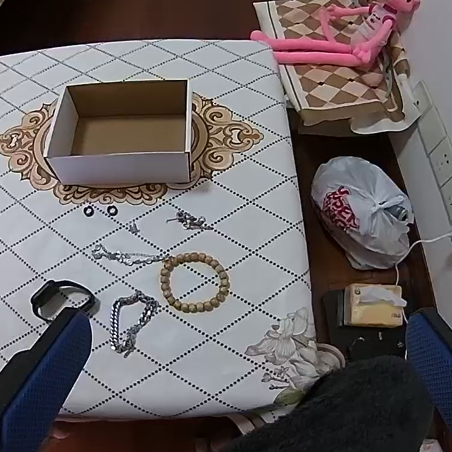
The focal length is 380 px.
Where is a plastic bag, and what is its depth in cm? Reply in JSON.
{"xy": [365, 210], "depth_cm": 79.8}
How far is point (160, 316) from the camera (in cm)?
40.8
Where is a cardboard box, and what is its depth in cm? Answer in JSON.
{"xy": [114, 133], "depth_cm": 50.6}
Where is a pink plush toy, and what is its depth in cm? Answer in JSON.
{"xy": [391, 4], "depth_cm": 79.9}
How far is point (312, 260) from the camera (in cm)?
91.6
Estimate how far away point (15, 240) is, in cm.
42.3
